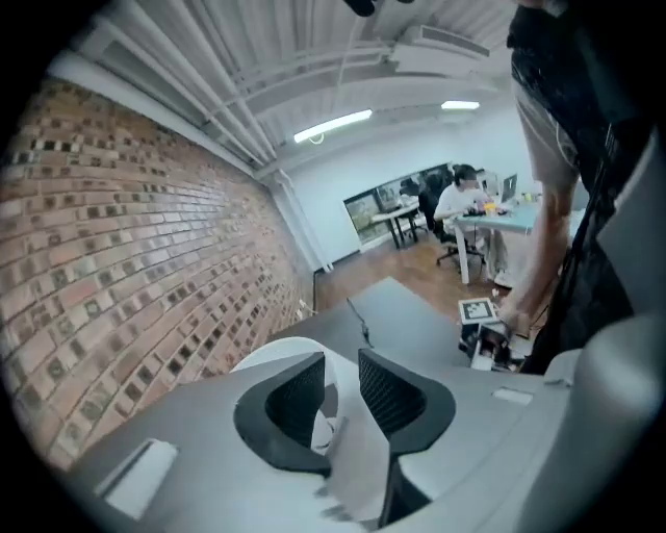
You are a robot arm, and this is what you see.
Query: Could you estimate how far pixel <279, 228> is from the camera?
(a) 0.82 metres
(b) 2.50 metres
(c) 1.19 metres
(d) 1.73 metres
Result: (b) 2.50 metres
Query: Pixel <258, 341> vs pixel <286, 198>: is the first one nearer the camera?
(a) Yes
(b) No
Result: (a) Yes
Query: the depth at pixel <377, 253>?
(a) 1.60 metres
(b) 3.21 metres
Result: (b) 3.21 metres
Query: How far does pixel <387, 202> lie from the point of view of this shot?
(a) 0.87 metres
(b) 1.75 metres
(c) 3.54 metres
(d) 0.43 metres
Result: (c) 3.54 metres
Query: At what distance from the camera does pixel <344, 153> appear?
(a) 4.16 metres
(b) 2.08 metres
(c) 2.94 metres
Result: (c) 2.94 metres
